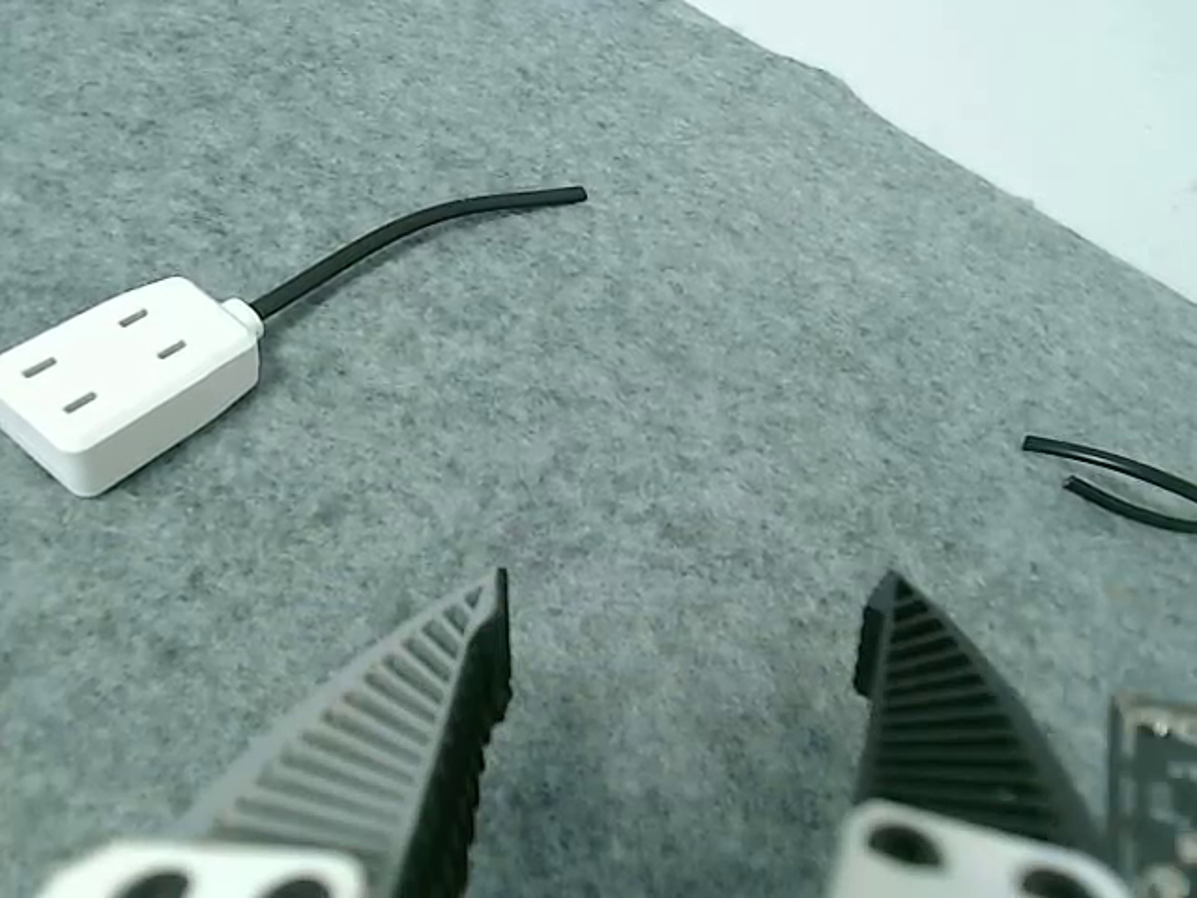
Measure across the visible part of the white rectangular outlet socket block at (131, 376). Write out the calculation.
Actual size ≈ 3.3 cm
Edge pixels: (88, 310), (174, 442)
Size in the image = √((174 - 88)² + (442 - 310)²) = 158 px
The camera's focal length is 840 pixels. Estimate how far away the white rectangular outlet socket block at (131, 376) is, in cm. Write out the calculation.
Depth = focal length · actual size / size in the image = 840 · 3.3 / 158 = 17.5 cm
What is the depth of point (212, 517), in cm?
18.2
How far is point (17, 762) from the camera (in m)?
0.15
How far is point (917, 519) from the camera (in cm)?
24.7
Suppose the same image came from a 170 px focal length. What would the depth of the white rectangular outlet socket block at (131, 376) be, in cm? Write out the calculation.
Depth = focal length · actual size / size in the image = 170 · 3.3 / 158 = 3.6 cm
